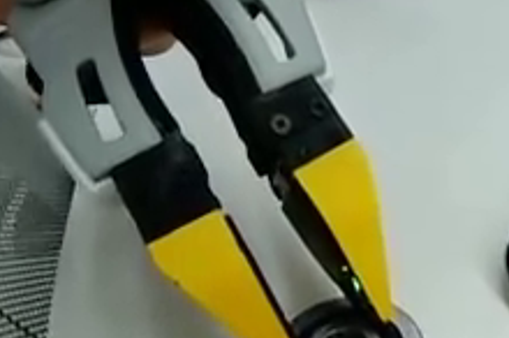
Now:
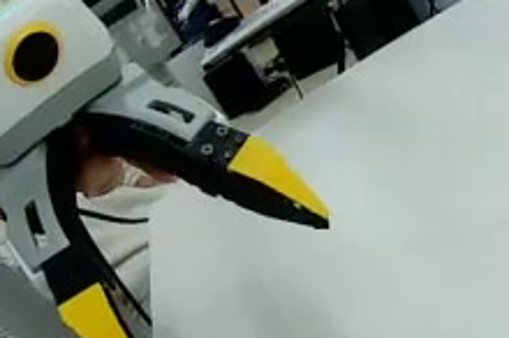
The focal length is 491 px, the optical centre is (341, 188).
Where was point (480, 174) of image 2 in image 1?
[462, 81]
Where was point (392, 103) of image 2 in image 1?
[394, 6]
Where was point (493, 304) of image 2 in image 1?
[444, 188]
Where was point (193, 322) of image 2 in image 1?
hidden
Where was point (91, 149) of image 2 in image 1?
moved
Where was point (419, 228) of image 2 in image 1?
[388, 107]
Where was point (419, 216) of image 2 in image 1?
[391, 99]
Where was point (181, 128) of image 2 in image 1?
moved
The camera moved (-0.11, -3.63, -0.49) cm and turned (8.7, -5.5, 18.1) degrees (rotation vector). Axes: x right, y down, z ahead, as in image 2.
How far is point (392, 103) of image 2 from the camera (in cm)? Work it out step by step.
Match in image 1: (394, 6)
Lens distortion: too large to triangulate
Estimated depth ≈ 45.5 cm
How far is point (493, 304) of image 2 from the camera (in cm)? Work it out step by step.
Match in image 1: (444, 188)
Lens distortion: too large to triangulate
Estimated depth ≈ 20.0 cm
